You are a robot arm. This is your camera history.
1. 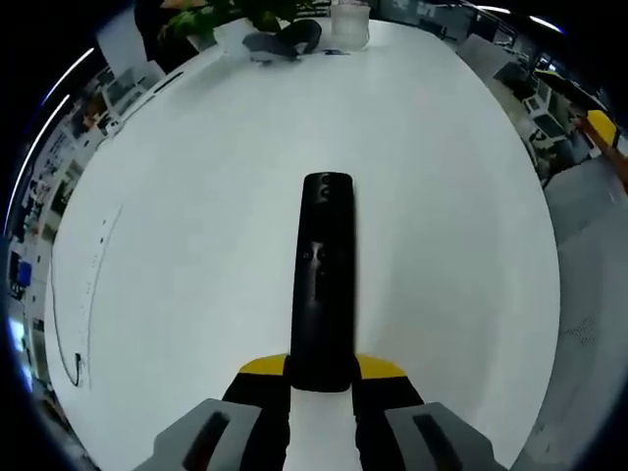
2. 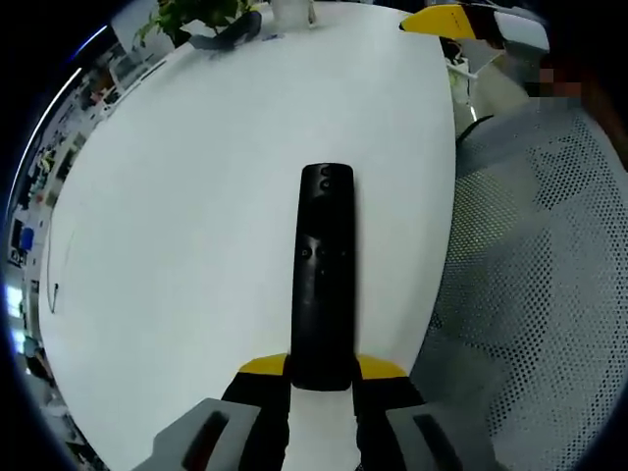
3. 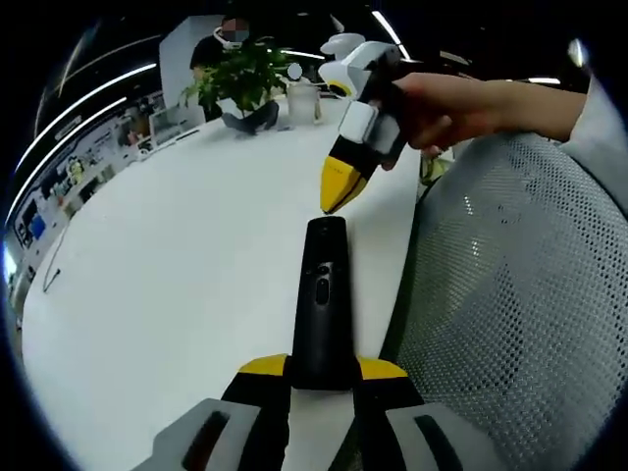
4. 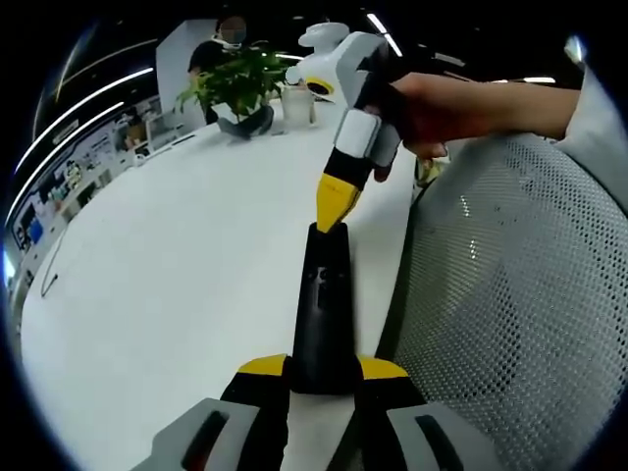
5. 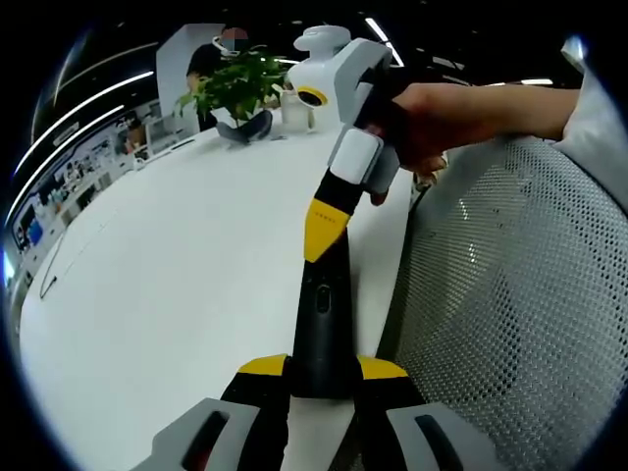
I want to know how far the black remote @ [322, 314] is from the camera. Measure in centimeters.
11.8 centimeters
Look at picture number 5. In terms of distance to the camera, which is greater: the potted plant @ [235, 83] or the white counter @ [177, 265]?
the potted plant
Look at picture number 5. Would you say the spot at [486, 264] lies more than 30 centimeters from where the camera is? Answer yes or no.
no
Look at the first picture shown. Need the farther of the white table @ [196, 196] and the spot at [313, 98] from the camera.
the spot at [313, 98]
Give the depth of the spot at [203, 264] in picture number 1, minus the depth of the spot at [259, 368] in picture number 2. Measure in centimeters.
6.8 centimeters
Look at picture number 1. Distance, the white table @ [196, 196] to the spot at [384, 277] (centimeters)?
18.6 centimeters
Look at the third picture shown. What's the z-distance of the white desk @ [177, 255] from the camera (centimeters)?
19.3 centimeters
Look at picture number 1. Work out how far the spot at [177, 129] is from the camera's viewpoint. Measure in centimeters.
22.2 centimeters
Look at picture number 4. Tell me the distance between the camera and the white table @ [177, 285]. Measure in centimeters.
16.7 centimeters
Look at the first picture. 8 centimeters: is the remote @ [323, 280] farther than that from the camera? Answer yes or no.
yes
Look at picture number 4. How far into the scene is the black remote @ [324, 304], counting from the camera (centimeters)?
13.5 centimeters
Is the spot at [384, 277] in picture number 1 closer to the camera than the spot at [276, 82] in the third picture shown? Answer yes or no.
yes
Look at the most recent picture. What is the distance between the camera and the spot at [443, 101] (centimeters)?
10.0 centimeters
